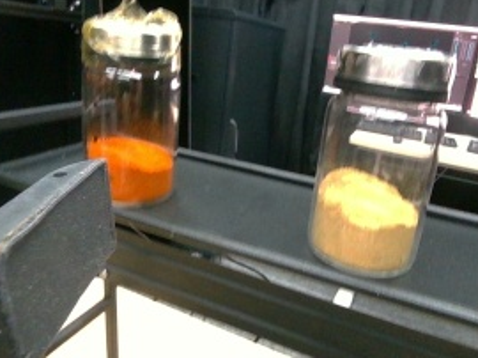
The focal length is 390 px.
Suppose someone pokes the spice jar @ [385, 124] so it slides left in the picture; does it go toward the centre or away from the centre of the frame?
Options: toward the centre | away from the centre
toward the centre
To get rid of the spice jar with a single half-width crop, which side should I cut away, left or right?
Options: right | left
right
